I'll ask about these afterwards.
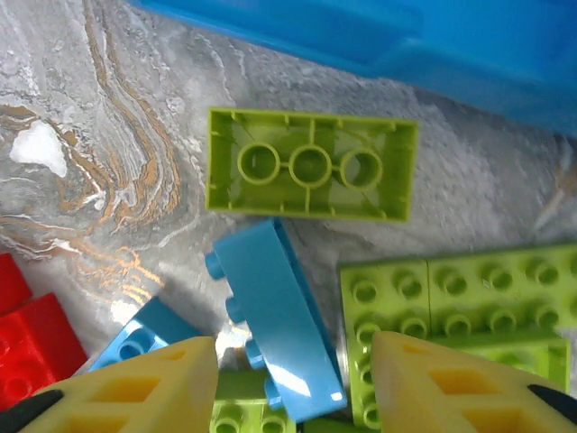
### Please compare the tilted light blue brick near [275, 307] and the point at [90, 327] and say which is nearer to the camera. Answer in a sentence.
Between the tilted light blue brick near [275, 307] and the point at [90, 327], the one more in the foreground is the tilted light blue brick near [275, 307].

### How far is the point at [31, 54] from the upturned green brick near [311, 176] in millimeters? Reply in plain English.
Straight-line distance, the point at [31, 54] to the upturned green brick near [311, 176]: 109 millimeters.

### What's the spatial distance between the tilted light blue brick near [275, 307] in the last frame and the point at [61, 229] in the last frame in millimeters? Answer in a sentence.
The point at [61, 229] in the last frame lies at a distance from the tilted light blue brick near [275, 307] in the last frame of about 91 millimeters.

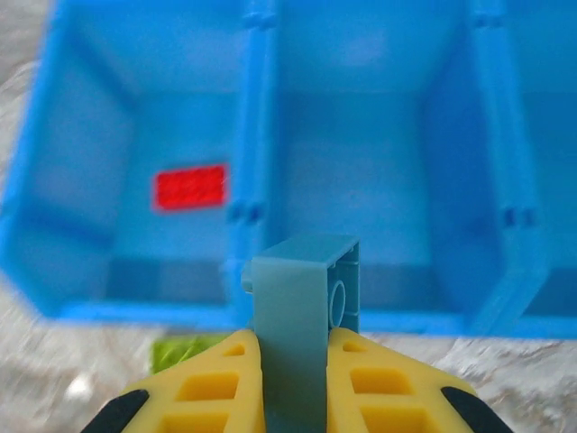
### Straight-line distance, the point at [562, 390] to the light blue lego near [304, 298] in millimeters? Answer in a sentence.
A straight line from the point at [562, 390] to the light blue lego near [304, 298] would be 303 millimeters long.

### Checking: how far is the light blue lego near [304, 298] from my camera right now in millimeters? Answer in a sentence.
Relative to the camera, the light blue lego near [304, 298] sits at a depth of 78 millimeters.

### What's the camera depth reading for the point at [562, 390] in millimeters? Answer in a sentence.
From the lens, the point at [562, 390] is about 268 millimeters away.

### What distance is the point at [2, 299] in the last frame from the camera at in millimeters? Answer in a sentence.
From the lens, the point at [2, 299] in the last frame is about 306 millimeters away.

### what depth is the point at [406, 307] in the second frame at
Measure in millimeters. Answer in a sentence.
Looking through the camera, the point at [406, 307] in the second frame is about 287 millimeters away.

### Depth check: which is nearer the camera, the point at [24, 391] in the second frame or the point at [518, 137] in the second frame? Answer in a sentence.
Of the point at [24, 391] in the second frame and the point at [518, 137] in the second frame, nearest the camera position is the point at [518, 137] in the second frame.

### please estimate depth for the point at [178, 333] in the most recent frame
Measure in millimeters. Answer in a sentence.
Relative to the camera, the point at [178, 333] in the most recent frame sits at a depth of 291 millimeters.

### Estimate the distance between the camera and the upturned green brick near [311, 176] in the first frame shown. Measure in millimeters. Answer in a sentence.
The distance between the camera and the upturned green brick near [311, 176] in the first frame shown comes out to 122 millimeters.

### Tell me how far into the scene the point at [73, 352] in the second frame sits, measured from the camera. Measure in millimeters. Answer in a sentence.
The camera sees the point at [73, 352] in the second frame at a depth of 291 millimeters.

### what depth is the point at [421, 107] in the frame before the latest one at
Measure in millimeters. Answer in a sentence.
Looking through the camera, the point at [421, 107] in the frame before the latest one is about 127 millimeters away.

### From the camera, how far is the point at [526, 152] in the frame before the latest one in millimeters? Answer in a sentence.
The point at [526, 152] in the frame before the latest one has a depth from the camera of 129 millimeters.

